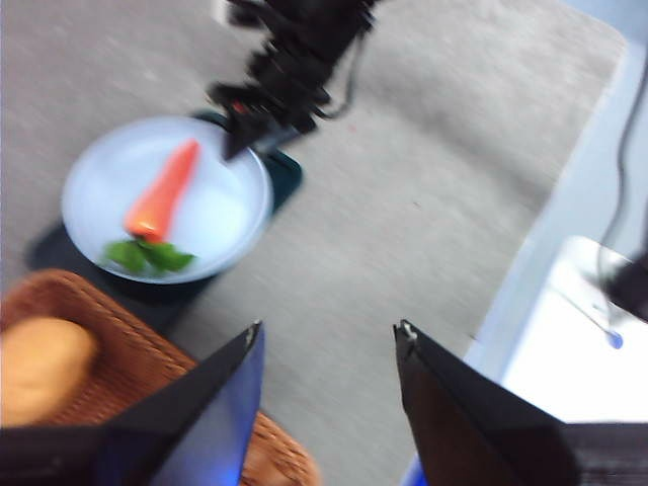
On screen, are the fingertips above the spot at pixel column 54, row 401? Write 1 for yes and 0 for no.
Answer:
1
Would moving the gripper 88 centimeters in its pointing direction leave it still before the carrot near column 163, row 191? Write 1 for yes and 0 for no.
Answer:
0
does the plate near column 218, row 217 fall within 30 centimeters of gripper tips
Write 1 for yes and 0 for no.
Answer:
0
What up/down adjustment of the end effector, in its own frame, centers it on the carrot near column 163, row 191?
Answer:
4.7 centimeters down
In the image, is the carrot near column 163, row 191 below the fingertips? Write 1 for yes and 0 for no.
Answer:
0
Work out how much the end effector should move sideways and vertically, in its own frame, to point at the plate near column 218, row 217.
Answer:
12.3 centimeters left / 7.6 centimeters down
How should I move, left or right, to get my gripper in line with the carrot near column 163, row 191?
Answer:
Left
